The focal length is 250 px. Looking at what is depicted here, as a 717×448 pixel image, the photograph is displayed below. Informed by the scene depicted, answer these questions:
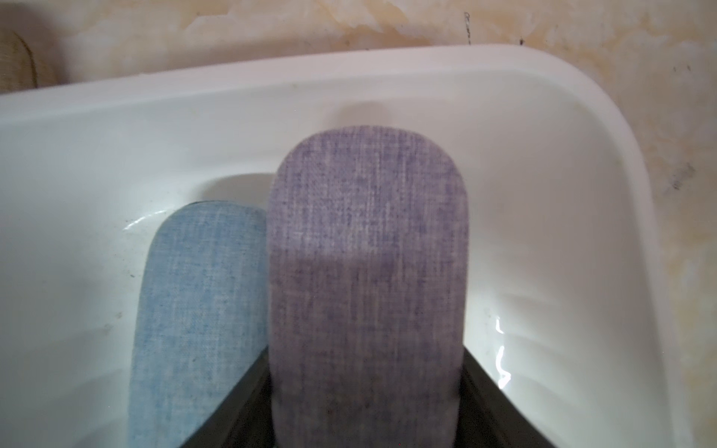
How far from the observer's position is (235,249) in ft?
0.36

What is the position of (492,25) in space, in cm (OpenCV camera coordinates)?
(9.1, -12.4, 17.0)

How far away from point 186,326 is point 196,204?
0.160ft

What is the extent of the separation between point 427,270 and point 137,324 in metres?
0.12

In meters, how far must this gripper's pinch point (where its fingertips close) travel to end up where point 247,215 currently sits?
0.07

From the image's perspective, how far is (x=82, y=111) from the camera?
0.07 m

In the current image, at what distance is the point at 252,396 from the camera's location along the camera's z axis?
0.07 metres

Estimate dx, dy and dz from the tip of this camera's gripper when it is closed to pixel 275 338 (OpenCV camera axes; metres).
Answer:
(-0.025, -0.019, -0.022)

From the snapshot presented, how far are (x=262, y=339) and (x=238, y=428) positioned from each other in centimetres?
4.1

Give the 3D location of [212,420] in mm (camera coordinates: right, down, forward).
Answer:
(-36, 46, 62)

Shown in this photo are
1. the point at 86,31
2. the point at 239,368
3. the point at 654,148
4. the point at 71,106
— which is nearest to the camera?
the point at 71,106

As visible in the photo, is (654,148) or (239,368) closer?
(239,368)

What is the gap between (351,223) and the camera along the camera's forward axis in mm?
72

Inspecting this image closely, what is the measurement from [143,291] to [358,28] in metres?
0.18

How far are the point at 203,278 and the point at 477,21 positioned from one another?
218mm

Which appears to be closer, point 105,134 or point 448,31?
point 105,134

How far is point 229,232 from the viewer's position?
108mm

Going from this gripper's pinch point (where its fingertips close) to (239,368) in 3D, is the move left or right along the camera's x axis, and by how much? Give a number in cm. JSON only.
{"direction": "left", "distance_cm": 5.0}

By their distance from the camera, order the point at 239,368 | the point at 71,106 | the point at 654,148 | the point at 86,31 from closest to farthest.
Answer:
the point at 71,106 → the point at 239,368 → the point at 86,31 → the point at 654,148

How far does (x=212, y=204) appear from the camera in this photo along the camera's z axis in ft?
0.35

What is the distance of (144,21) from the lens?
5.90 inches

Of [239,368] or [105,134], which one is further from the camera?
[239,368]

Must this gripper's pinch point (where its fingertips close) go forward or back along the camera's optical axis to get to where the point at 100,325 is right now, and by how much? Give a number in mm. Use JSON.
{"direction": "forward", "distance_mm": 25}

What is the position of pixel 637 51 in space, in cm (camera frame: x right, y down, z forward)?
(20.0, -11.4, 18.0)

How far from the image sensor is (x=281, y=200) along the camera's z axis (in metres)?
0.07

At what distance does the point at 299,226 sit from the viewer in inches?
2.82

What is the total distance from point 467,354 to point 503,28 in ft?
0.64
